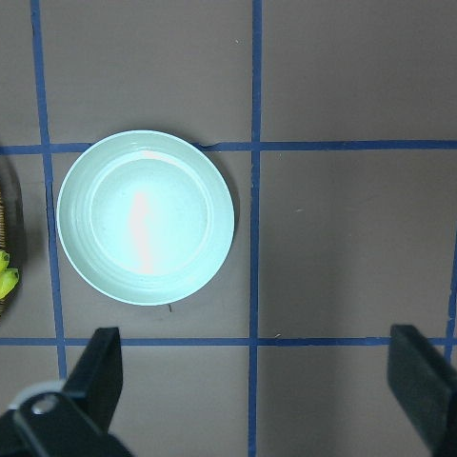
the plate real width ... 19.8 cm
